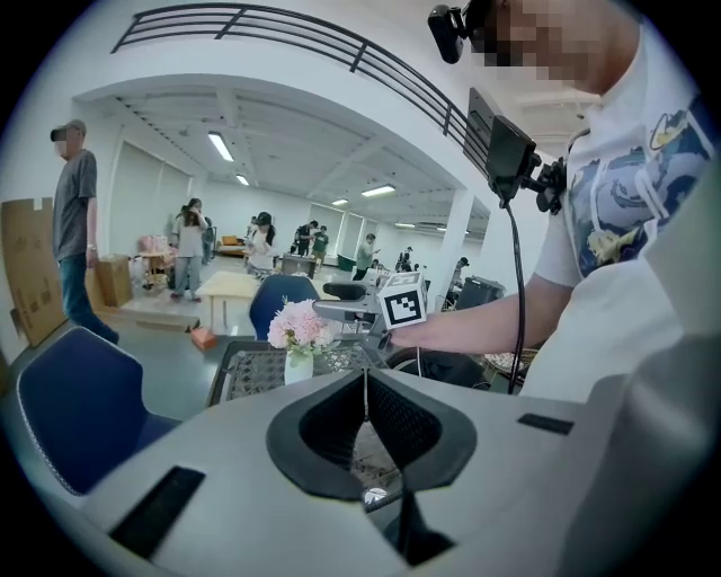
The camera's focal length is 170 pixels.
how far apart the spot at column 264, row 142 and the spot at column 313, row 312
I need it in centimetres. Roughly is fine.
Somewhere around 374 centimetres.
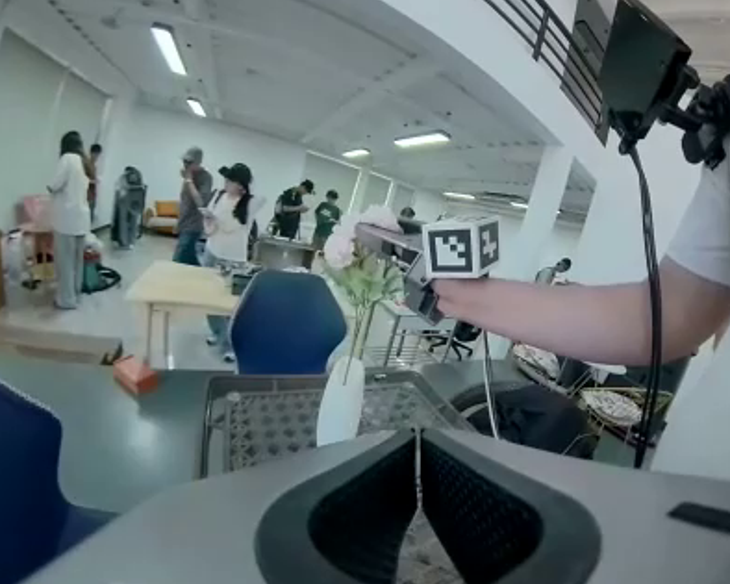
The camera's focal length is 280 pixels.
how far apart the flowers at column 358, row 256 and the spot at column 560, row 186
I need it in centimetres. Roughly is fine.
Somewhere around 291 centimetres.
